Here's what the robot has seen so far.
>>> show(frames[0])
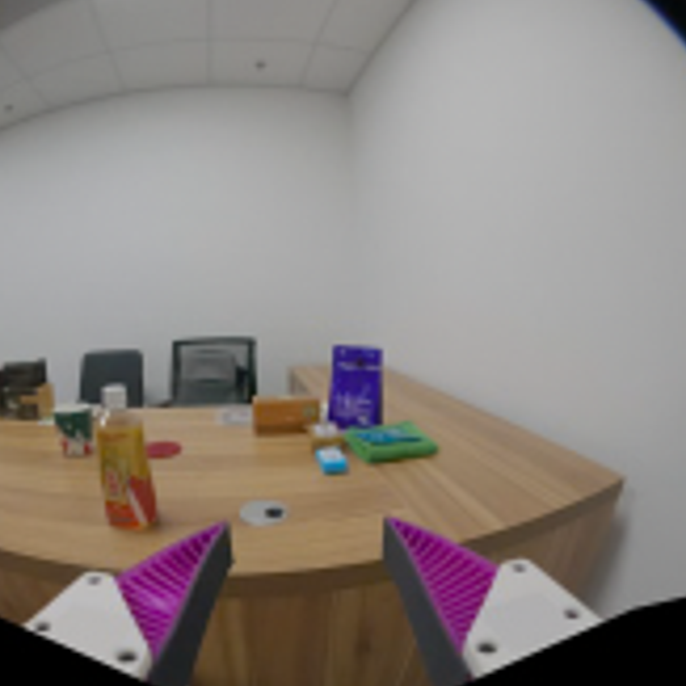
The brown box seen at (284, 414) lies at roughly 31.2 inches from the camera.
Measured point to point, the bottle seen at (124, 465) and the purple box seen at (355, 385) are 21.7 inches apart.
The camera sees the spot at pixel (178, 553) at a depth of 3.9 inches.
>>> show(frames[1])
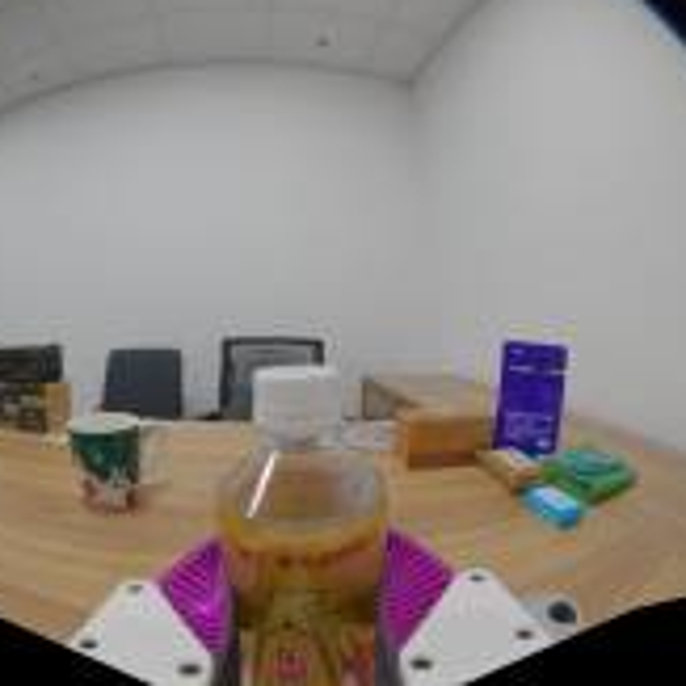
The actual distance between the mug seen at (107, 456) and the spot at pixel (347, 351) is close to 62.0 inches.
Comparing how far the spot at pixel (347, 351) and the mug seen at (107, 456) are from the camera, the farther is the spot at pixel (347, 351).
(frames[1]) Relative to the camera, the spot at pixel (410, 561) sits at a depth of 4.1 inches.
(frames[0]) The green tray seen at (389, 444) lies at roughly 26.8 inches from the camera.
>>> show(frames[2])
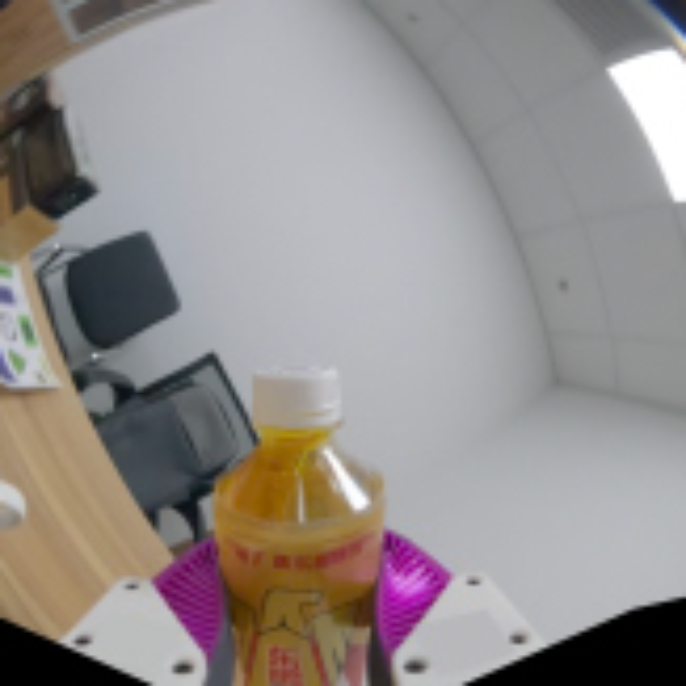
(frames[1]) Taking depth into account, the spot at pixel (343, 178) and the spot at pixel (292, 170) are 10.5 inches apart.
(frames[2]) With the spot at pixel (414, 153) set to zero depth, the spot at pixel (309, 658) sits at -64.2 inches.
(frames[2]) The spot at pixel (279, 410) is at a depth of 3.7 inches.
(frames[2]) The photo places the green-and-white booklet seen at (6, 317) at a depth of 11.5 inches.
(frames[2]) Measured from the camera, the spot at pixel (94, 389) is 52.3 inches away.
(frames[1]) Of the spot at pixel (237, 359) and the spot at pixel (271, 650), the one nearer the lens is the spot at pixel (271, 650).
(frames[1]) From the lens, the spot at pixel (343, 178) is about 71.7 inches away.
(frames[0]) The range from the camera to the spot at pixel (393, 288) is 66.3 inches.
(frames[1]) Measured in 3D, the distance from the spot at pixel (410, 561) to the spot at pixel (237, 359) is 51.4 inches.
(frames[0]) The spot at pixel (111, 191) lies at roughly 68.2 inches from the camera.
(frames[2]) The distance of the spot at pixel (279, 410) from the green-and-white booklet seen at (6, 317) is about 16.8 inches.
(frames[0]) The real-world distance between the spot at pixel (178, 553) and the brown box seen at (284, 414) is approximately 27.6 inches.
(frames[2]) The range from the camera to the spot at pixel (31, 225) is 11.8 inches.
